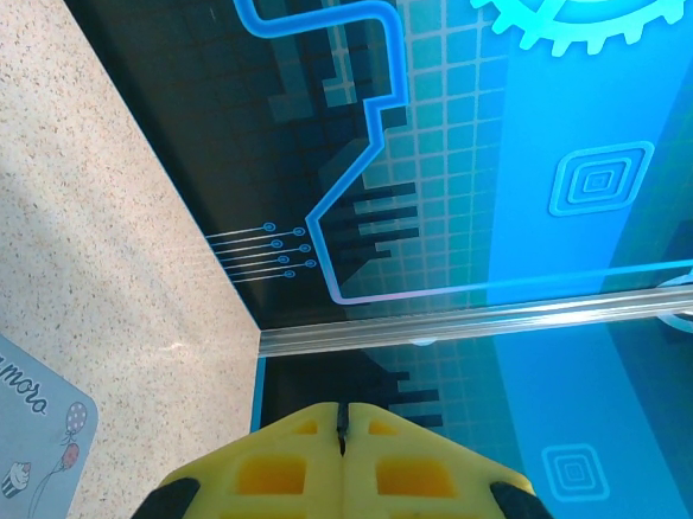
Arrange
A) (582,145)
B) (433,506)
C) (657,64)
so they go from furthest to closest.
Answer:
(582,145) → (657,64) → (433,506)

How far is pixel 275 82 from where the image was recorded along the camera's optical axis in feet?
1.621

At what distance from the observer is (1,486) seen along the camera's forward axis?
201 mm

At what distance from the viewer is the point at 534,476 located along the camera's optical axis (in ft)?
2.196

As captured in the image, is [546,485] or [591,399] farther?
[591,399]

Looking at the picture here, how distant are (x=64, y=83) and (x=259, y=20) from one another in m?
0.186

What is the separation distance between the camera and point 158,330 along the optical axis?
0.489 meters

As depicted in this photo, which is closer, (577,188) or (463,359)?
(577,188)

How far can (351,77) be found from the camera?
496 millimetres

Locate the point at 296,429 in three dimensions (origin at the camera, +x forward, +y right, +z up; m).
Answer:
(0.078, -0.009, -0.029)

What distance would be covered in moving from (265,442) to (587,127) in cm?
59.8

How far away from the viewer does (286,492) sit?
70 millimetres

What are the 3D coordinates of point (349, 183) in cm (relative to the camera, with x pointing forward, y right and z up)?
(60.8, 0.4, 10.0)

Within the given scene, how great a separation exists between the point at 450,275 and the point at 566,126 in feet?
0.963

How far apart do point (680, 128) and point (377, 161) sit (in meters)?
0.364

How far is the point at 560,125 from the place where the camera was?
55.1 cm

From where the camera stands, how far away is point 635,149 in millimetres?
580

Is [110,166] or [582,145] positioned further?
[582,145]

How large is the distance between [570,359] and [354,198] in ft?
1.505

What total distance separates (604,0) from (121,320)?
55.4 centimetres

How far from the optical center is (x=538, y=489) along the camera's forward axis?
0.659 meters

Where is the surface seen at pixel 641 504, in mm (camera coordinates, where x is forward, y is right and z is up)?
(627, 399, -332)

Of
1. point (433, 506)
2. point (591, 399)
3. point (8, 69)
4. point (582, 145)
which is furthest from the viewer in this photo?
point (591, 399)
